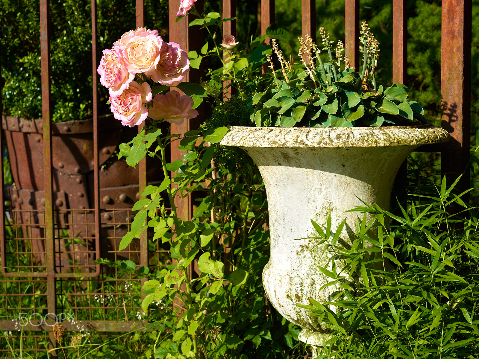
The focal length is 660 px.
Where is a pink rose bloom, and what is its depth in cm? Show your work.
Position in the image: (172, 107)
Endpoints: (149, 107), (197, 111)
Apparent size = sqrt((197 - 149)**2 + (111 - 107)**2) = 48 px
True size ~ 9.4 cm
Depth = focal length * true size / apparent size = 660 * 9.4 / 48 = 129.2 cm
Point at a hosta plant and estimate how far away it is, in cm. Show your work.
Position in the image: (331, 91)
Endpoints: (255, 94), (422, 107)
Apparent size = sqrt((422 - 255)**2 + (107 - 94)**2) = 168 px
True size ~ 32.9 cm
Depth = focal length * true size / apparent size = 660 * 32.9 / 168 = 129.2 cm
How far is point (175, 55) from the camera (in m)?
1.262
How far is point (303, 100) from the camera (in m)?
1.271
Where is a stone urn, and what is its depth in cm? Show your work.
Position in the image: (320, 196)
Endpoints: (274, 305), (352, 129)
Apparent size = sqrt((352 - 274)**2 + (305 - 129)**2) = 193 px
True size ~ 37.4 cm
Depth = focal length * true size / apparent size = 660 * 37.4 / 193 = 127.9 cm
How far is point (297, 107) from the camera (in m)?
1.278
